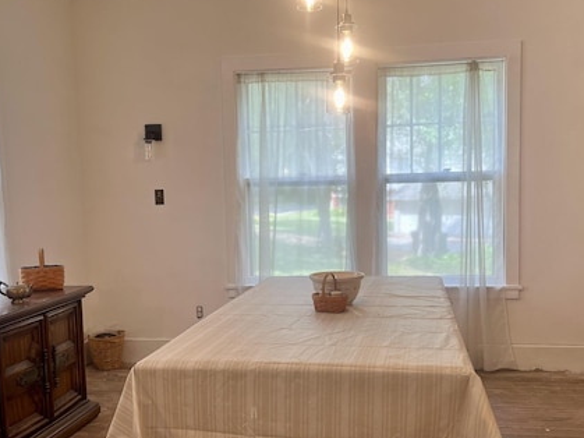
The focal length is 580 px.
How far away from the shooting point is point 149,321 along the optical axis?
14.5 ft

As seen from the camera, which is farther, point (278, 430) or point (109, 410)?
point (109, 410)

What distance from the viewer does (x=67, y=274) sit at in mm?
4191

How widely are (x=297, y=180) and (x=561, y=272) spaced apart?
1933 millimetres

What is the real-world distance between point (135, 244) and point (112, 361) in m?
0.89

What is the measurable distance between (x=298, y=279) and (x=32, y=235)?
1.81 metres

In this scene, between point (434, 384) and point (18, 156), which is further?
point (18, 156)

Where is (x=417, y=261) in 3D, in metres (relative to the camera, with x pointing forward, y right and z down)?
(4.06, 0.89, 0.30)

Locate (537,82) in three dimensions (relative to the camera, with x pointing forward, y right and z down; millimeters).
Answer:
(3879, 1639, -904)

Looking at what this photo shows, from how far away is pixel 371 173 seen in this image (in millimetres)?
4052

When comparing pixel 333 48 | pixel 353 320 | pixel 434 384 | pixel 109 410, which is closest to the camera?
pixel 434 384

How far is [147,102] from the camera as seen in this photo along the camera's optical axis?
4327 millimetres

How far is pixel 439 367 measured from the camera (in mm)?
1673

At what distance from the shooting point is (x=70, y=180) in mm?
4275

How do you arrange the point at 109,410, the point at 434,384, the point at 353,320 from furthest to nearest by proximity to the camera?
the point at 109,410
the point at 353,320
the point at 434,384

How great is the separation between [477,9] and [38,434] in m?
3.69

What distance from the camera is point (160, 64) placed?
4296mm

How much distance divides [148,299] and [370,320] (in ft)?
8.41

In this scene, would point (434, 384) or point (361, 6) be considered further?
point (361, 6)

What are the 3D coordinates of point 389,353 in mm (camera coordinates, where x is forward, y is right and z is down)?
(1807, 310, 427)

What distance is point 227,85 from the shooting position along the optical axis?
420 cm

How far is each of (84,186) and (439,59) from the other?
2757mm

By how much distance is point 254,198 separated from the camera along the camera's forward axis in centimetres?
423
